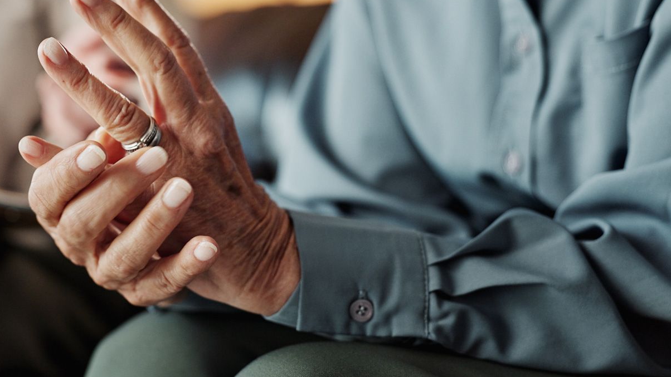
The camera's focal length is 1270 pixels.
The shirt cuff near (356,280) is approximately 7 centimetres in width.
